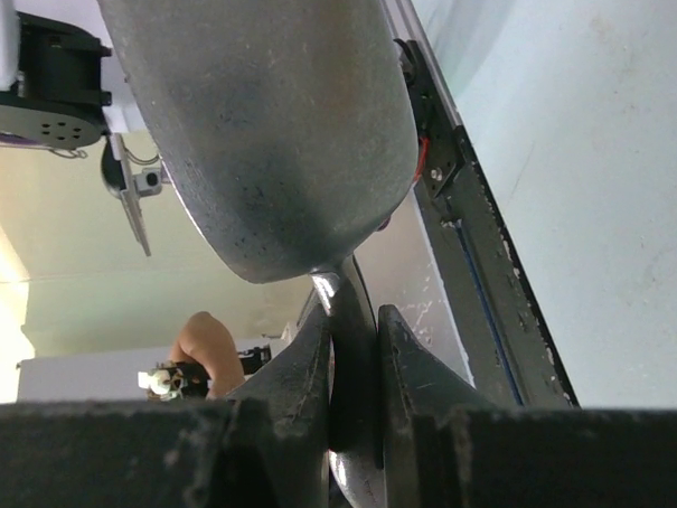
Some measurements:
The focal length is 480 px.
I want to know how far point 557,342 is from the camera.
About 15.0 in
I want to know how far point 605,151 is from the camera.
About 13.0 in
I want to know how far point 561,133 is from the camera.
About 14.5 in
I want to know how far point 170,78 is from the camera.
About 3.8 in
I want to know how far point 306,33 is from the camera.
About 3.7 in
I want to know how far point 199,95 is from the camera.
About 3.8 in
